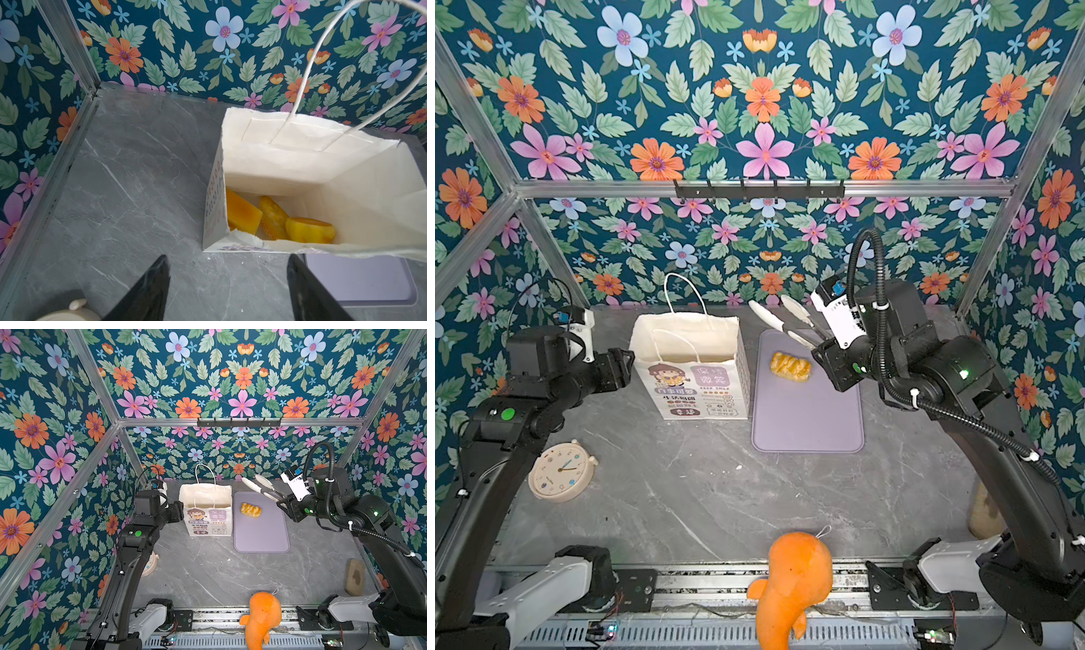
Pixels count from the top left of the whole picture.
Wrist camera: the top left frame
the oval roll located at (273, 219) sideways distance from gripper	Right by 93 mm
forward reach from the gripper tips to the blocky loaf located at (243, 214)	195 mm
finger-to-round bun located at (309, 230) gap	244 mm
